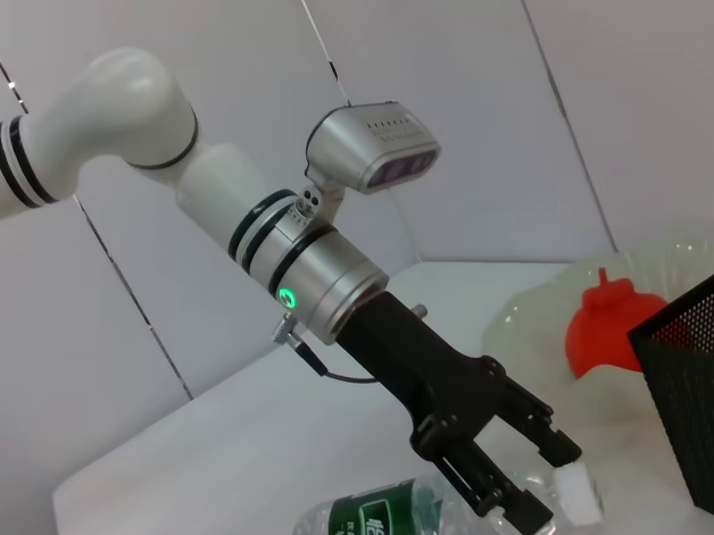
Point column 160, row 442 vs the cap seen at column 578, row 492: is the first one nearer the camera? nope
